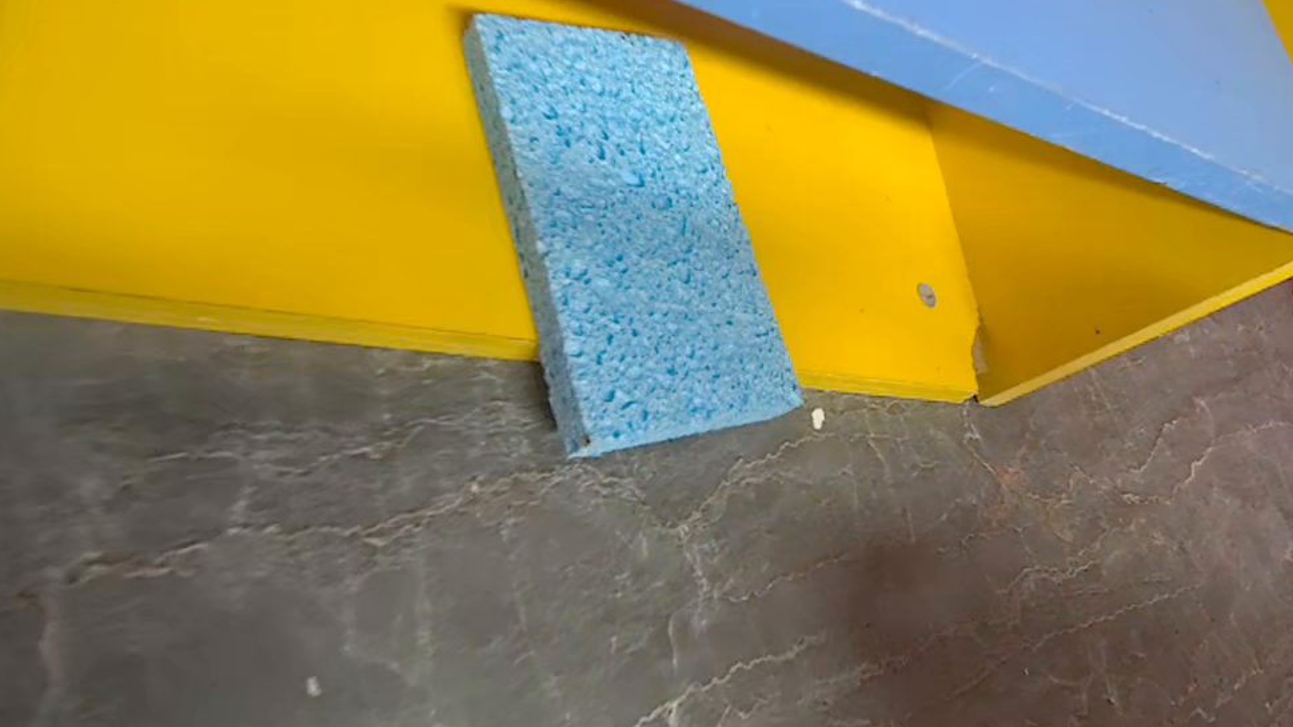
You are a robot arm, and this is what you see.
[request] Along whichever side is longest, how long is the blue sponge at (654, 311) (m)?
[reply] 0.120 metres.
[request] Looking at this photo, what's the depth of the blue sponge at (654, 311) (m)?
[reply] 0.250 metres.
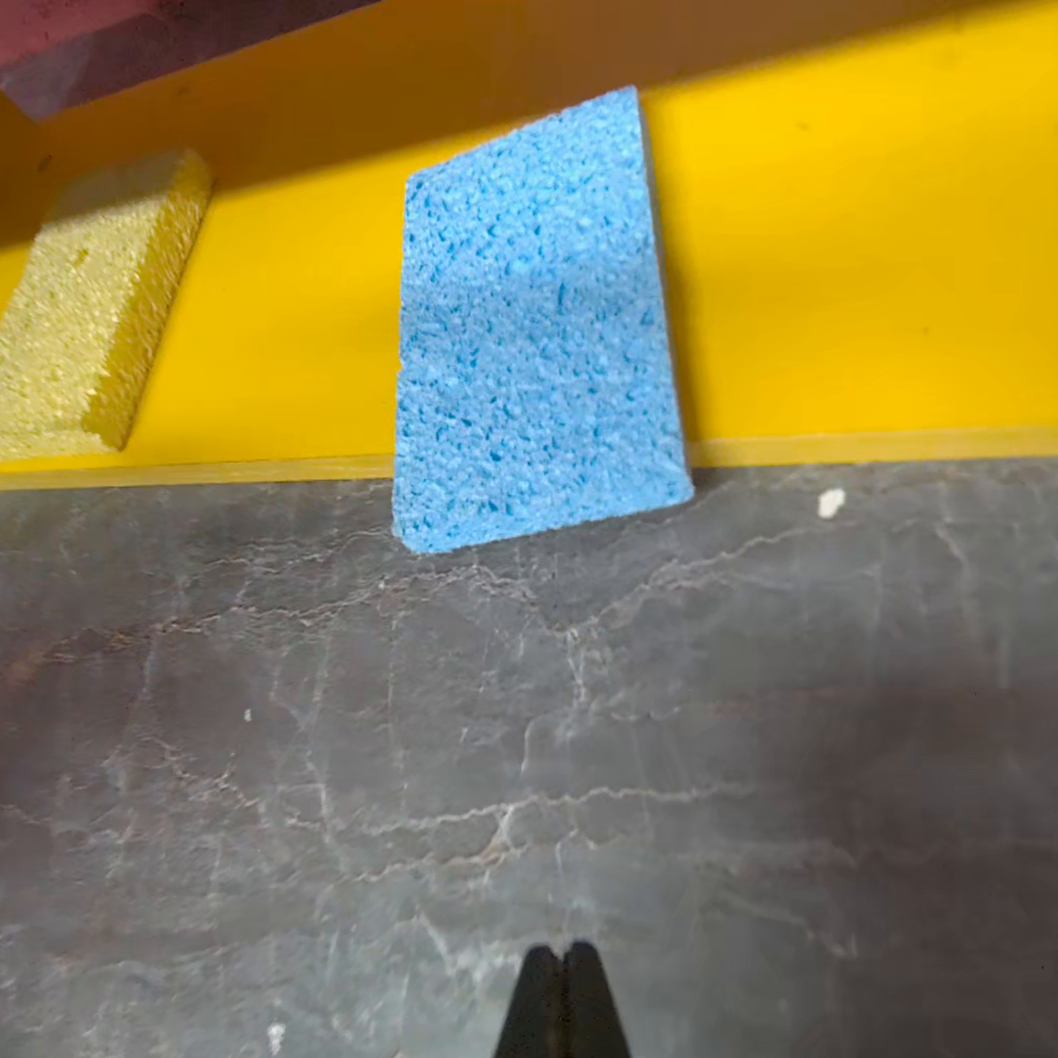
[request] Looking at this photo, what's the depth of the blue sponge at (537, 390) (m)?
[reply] 0.174 metres.
